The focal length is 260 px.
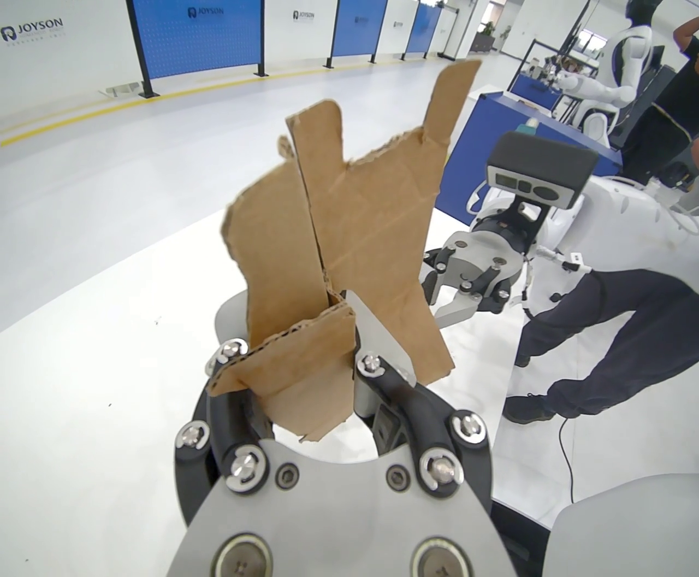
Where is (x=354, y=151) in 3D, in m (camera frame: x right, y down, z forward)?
(0.130, -1.200, 2.192)

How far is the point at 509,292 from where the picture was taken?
0.222 meters

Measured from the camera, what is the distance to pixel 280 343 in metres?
0.082

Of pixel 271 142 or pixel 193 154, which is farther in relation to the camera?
pixel 271 142

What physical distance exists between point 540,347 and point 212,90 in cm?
336.4

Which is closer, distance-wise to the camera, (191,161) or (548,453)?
(548,453)

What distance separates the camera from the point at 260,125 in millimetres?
2189

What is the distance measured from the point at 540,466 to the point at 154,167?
2530mm

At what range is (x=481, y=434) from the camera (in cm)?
7.1

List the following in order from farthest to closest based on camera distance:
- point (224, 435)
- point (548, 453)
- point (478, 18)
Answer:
point (478, 18) → point (548, 453) → point (224, 435)

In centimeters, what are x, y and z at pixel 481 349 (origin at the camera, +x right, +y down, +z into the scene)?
(23.4, 9.2, 42.6)

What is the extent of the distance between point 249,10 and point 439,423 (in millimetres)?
3798

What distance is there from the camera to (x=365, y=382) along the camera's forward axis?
0.084m

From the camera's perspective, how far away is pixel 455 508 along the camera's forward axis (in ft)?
0.172

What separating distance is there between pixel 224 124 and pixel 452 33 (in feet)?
20.028

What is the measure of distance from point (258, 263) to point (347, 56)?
5.152 metres

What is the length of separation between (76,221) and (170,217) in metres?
0.441

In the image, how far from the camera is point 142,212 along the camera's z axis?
53.16 inches

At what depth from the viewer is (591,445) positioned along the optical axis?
3.492 ft

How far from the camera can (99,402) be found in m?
0.279

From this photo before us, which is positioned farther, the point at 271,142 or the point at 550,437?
the point at 271,142

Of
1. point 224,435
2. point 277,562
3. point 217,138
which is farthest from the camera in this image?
point 217,138

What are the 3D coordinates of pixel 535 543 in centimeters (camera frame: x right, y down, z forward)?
(46.6, 59.3, 55.5)
